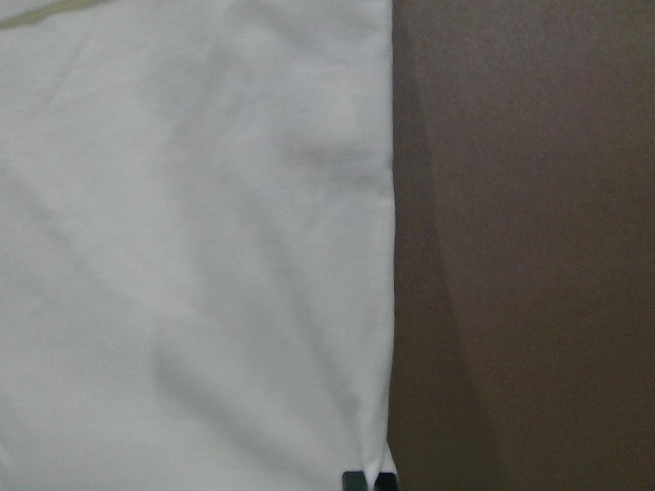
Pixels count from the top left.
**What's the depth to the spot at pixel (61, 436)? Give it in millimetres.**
202 mm

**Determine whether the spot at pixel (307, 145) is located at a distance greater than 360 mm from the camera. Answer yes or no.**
No

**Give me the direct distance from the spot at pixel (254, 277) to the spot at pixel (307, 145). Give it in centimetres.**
6 cm

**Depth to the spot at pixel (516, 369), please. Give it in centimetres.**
17 cm

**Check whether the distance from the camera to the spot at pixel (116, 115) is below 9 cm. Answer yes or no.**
No

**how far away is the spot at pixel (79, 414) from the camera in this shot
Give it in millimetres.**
201 mm

